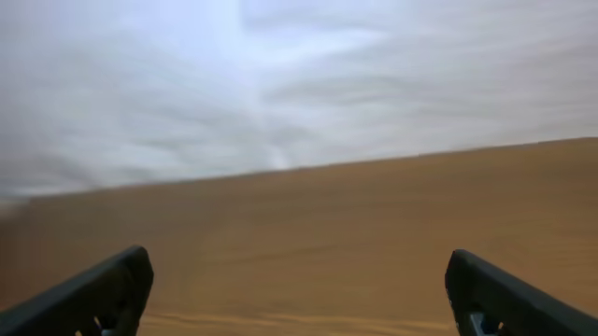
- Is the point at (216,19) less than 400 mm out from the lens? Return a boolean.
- False
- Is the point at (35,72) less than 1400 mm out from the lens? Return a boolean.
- True
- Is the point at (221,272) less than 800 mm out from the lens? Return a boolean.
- True
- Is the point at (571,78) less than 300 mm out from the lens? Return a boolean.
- False
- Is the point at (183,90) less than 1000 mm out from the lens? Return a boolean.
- True
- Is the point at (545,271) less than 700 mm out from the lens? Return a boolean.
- True
